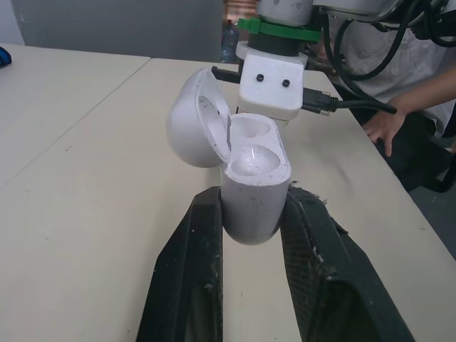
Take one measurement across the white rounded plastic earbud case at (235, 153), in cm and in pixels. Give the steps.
Real size ≈ 5.2 cm
Edge pixels: (187, 80), (279, 220)
Size in the image = sqrt((279 - 187)^2 + (220 - 80)^2) = 168 px
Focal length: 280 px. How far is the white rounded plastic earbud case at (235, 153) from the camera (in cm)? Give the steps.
Distance from the camera = focal length * real size / size in the image = 280 * 5.2 / 168 = 8.7 cm
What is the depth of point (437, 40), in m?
0.252
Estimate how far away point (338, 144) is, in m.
0.360
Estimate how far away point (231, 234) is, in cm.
8.9
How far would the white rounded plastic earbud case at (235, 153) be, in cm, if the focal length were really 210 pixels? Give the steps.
Distance from the camera = focal length * real size / size in the image = 210 * 5.2 / 168 = 6.5 cm
